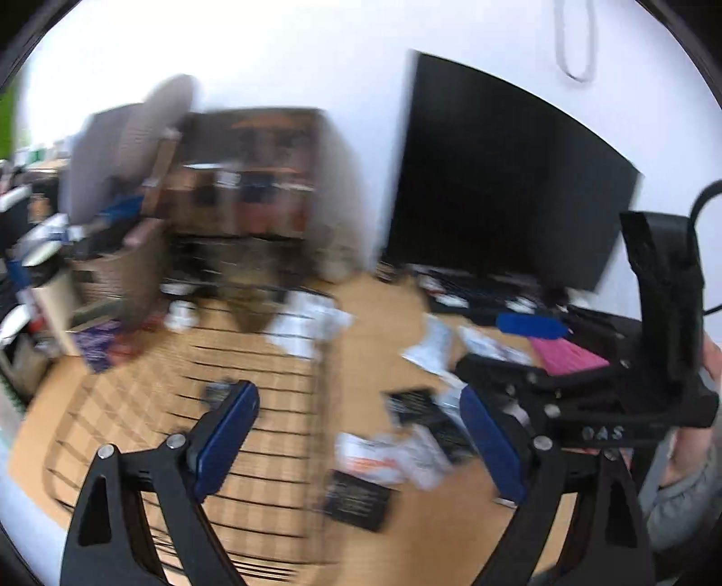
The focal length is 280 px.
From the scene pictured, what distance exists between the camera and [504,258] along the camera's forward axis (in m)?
0.426

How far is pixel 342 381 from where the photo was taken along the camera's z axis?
13.69 inches

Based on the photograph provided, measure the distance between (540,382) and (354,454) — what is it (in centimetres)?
20.6

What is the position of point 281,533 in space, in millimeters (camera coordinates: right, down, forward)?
(-69, 204, 182)

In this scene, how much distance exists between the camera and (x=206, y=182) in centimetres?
33.6

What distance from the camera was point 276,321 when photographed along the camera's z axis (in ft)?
1.333

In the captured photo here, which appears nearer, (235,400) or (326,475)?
(235,400)

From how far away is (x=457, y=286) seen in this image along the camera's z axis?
534 mm

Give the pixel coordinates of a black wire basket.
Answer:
(253,361)

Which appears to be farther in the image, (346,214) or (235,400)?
(346,214)

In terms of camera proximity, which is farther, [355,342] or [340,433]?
[355,342]

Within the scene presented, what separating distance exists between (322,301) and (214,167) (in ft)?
0.930

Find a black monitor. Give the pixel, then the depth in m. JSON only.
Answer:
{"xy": [506, 180], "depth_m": 0.343}

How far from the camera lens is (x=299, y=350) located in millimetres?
361

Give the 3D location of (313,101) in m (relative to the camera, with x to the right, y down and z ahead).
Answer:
(-0.079, -0.371, 0.393)

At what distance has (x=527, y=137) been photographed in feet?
0.976

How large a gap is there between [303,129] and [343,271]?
276 millimetres

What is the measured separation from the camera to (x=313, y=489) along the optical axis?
22.6 cm

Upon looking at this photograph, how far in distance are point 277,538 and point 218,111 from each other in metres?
0.574
